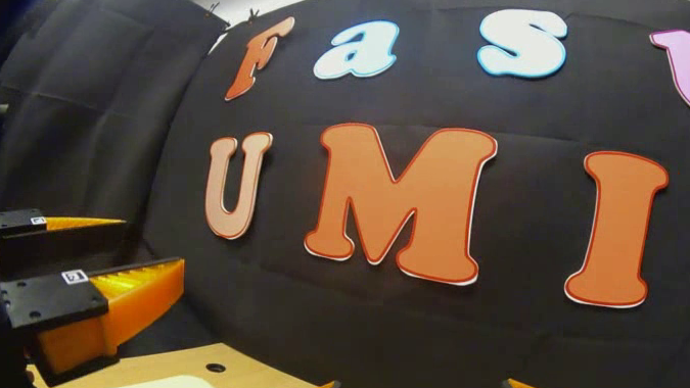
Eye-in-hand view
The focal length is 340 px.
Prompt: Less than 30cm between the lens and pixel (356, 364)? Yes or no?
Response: No

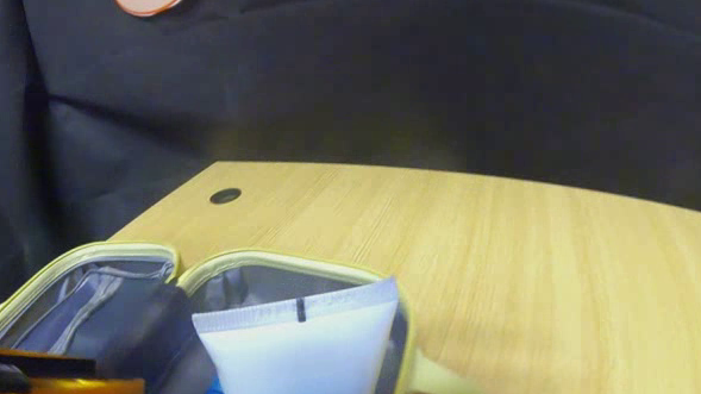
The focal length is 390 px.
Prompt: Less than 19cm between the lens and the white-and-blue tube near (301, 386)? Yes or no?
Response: Yes

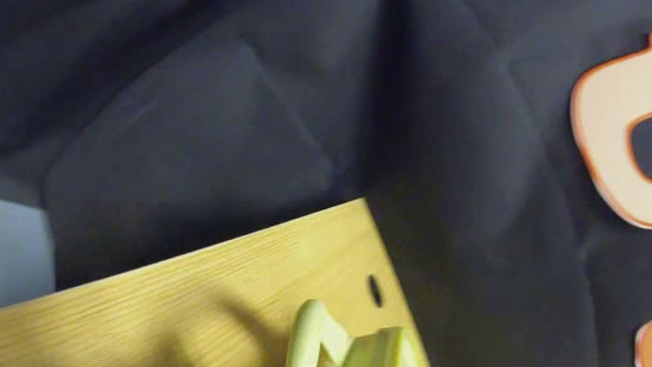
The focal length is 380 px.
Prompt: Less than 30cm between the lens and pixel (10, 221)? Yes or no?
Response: No

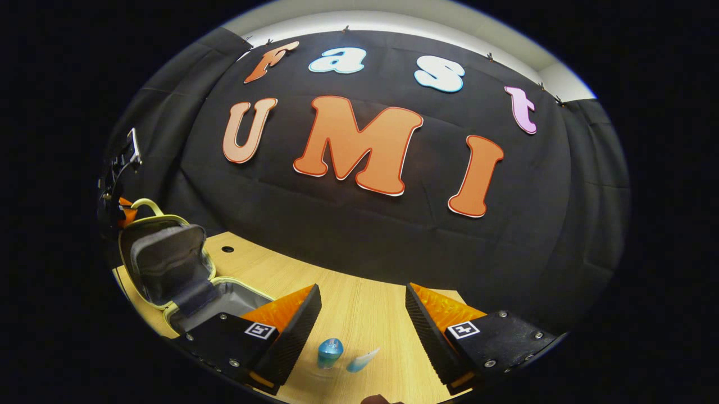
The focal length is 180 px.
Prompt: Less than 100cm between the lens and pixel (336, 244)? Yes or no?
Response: Yes

